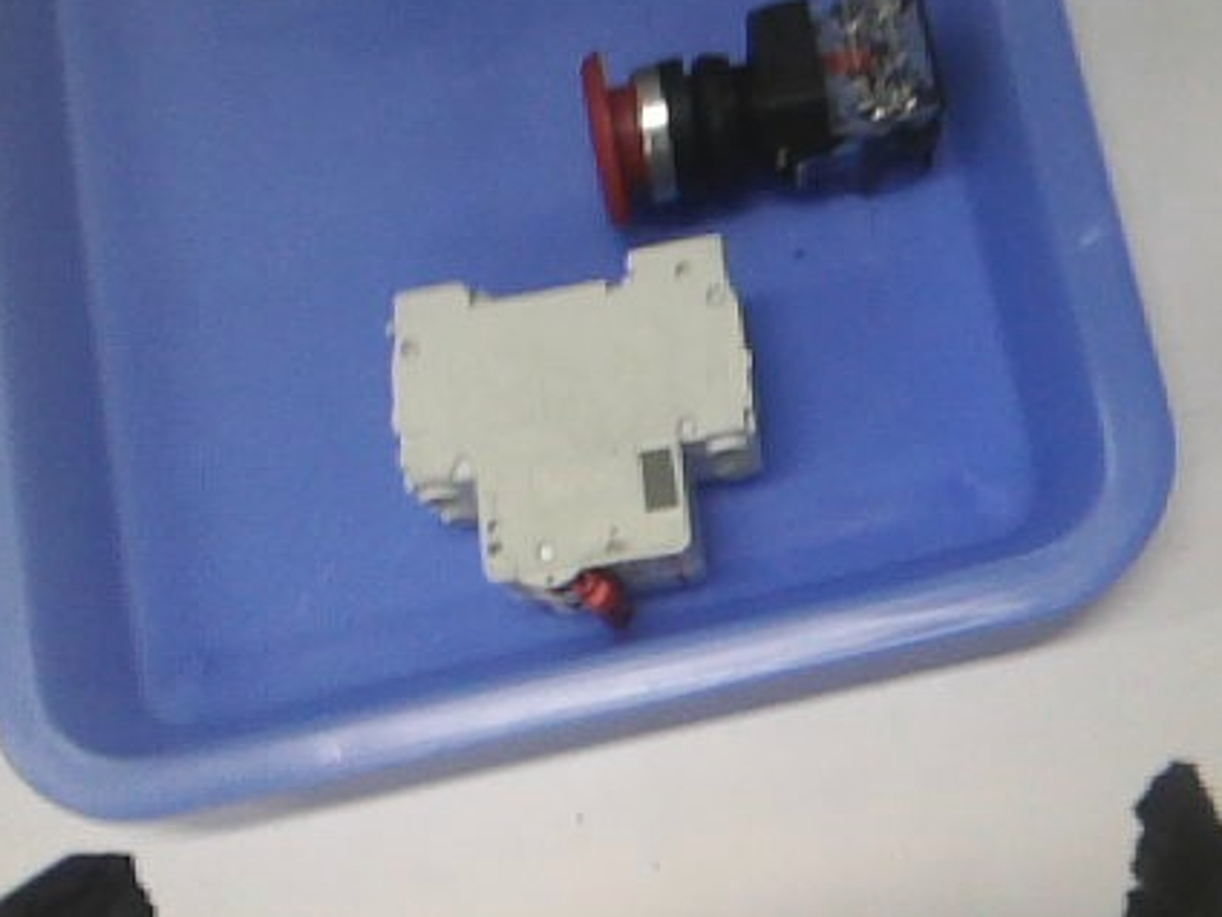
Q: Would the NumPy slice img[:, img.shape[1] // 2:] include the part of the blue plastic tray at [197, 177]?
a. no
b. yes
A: a
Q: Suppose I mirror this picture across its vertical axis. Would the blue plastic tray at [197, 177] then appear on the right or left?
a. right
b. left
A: a
